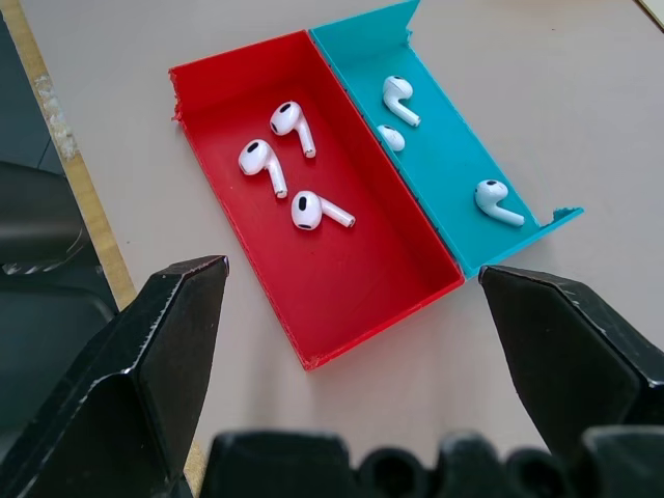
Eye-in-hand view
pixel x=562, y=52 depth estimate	27.5 centimeters.
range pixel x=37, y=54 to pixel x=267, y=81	12.7 centimeters.
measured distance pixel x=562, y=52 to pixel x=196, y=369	31.1 centimeters.
